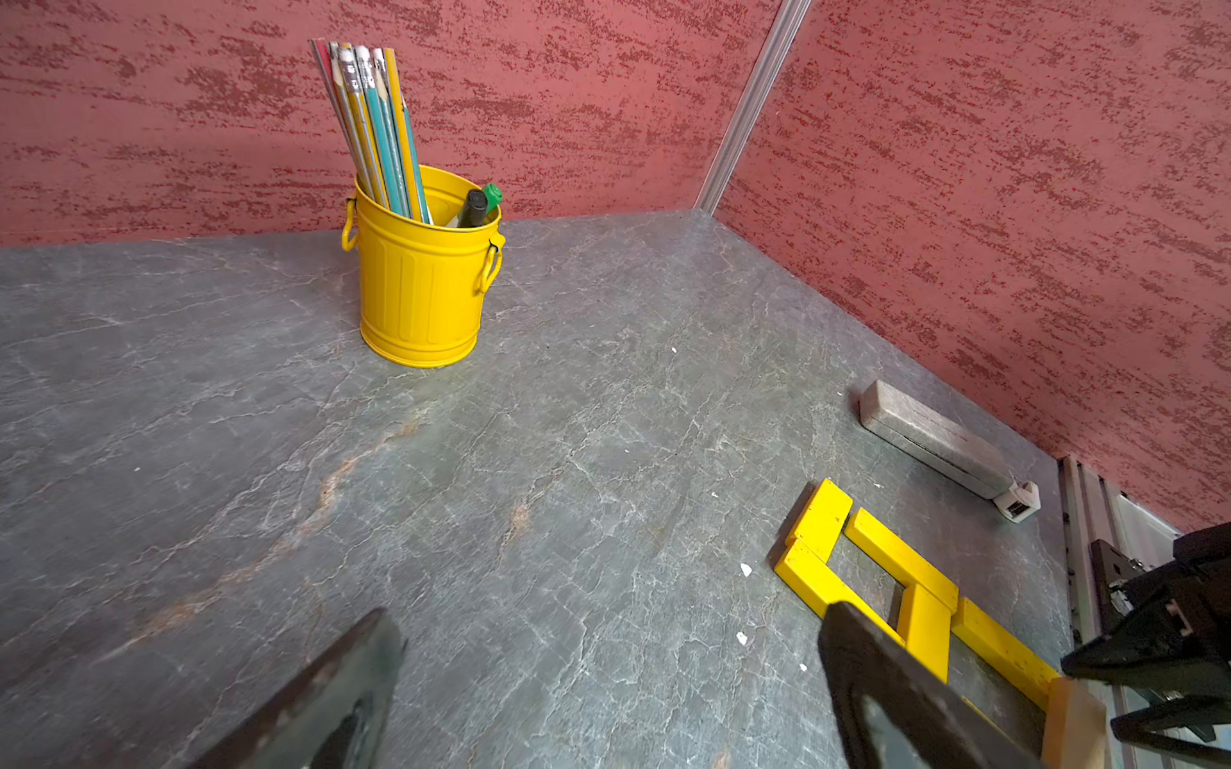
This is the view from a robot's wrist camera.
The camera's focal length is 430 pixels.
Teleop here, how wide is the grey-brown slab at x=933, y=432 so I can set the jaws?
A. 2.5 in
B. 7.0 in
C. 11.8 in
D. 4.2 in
A
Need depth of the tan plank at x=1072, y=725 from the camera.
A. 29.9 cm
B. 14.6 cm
A
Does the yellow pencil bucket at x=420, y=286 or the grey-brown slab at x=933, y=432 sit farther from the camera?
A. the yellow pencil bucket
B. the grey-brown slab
B
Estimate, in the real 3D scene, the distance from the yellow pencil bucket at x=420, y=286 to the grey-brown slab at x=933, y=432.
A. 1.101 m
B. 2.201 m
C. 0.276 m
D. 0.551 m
D
